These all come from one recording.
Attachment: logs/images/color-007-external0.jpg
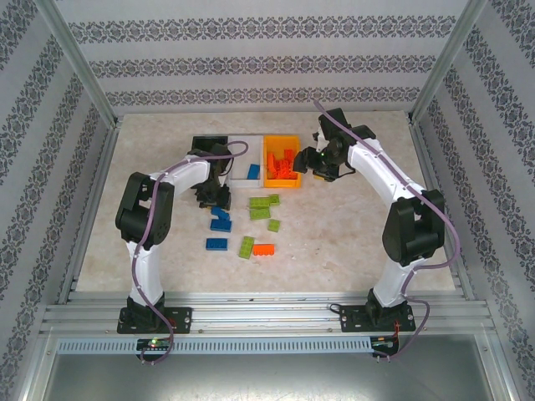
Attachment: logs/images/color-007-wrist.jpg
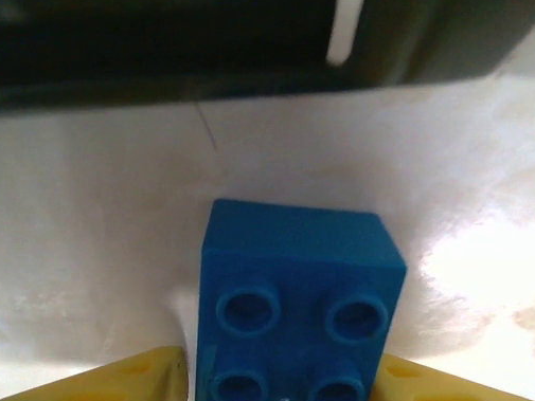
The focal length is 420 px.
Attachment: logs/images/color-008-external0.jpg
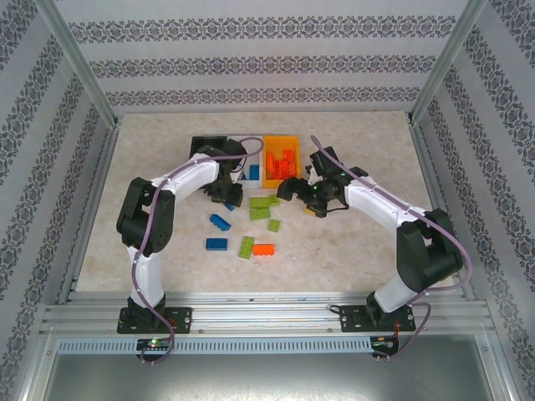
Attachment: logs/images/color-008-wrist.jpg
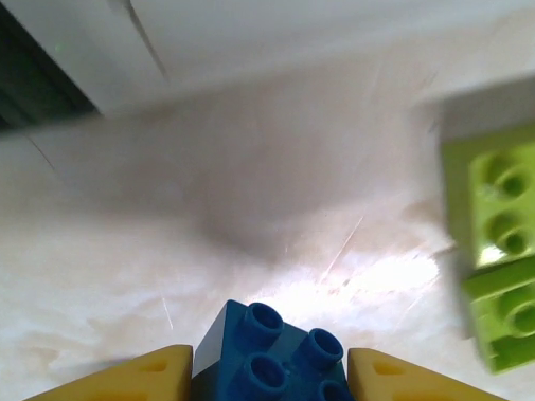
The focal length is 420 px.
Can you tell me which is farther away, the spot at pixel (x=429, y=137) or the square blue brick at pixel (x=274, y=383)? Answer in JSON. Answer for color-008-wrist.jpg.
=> {"value": "spot at pixel (x=429, y=137)"}
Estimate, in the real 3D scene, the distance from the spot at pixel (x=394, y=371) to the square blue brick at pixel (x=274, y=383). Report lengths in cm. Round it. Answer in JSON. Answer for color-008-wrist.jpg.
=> {"value_cm": 2}
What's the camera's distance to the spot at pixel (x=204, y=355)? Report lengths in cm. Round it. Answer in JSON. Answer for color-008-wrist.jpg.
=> {"value_cm": 9}
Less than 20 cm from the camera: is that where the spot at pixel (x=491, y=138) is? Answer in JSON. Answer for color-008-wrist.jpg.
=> {"value": true}
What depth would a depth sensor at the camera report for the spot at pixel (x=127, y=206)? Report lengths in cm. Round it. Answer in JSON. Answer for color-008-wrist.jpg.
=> {"value_cm": 12}
